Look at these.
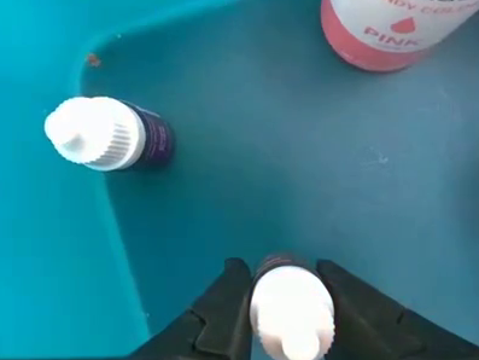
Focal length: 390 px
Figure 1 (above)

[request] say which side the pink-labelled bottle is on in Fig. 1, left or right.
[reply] right
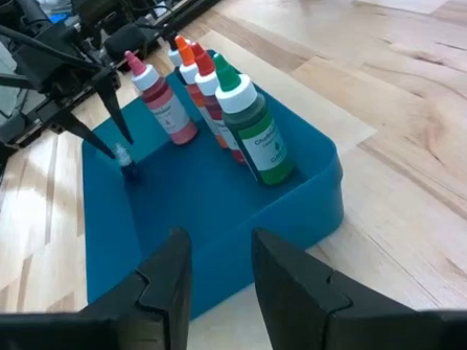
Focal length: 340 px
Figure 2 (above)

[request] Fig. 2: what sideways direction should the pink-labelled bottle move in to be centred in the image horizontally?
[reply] right
